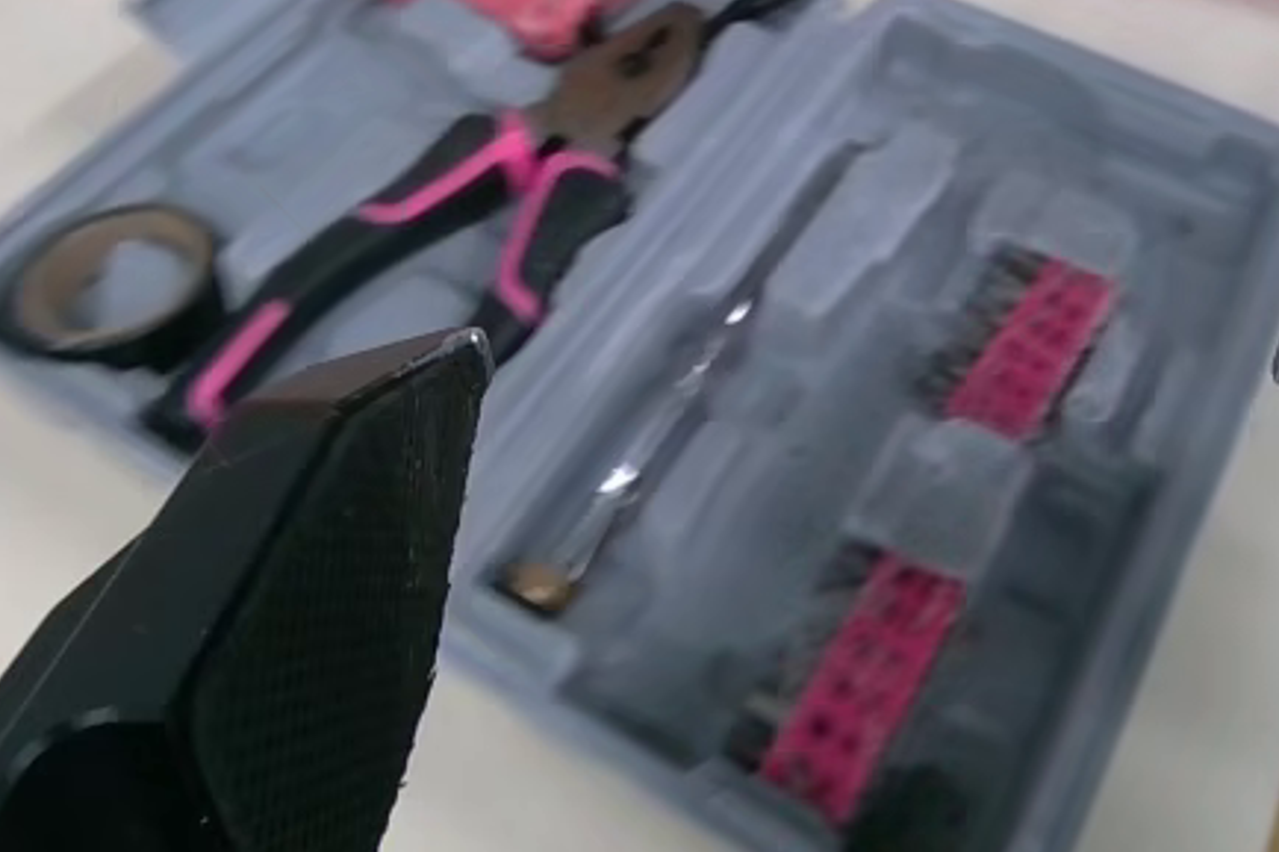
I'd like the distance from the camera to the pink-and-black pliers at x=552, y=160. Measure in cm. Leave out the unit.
27.2

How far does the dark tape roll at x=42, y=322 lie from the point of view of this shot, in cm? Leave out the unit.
24.6

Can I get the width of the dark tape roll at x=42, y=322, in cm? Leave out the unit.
4.5

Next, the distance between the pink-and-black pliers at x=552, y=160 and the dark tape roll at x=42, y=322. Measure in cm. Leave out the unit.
11.4

